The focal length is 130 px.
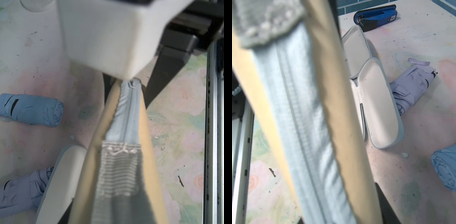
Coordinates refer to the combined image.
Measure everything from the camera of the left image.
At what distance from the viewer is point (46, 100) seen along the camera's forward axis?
27.4 centimetres

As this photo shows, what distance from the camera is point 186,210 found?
0.817 feet

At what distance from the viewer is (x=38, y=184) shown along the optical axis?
24.3 centimetres

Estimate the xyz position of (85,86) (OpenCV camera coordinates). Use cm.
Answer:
(-6.6, -5.8, 32.2)

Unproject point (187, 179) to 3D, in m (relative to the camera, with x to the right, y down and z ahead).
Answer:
(0.162, 0.135, 0.262)

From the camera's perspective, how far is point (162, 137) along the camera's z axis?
0.929 feet

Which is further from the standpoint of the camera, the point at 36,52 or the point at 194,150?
the point at 36,52

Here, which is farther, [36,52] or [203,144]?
[36,52]

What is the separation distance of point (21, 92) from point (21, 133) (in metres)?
0.103

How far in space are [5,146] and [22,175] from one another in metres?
0.081

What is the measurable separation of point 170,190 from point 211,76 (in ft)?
0.872

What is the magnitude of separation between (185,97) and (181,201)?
0.703 ft

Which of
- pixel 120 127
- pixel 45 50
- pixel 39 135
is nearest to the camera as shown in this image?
pixel 120 127

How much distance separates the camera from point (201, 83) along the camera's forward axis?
0.306 m

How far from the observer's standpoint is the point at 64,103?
31.6cm

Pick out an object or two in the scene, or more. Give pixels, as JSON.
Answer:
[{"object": "tan sleeve", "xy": [144, 123]}]

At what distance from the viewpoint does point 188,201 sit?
25.3cm

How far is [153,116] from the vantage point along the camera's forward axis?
294 mm
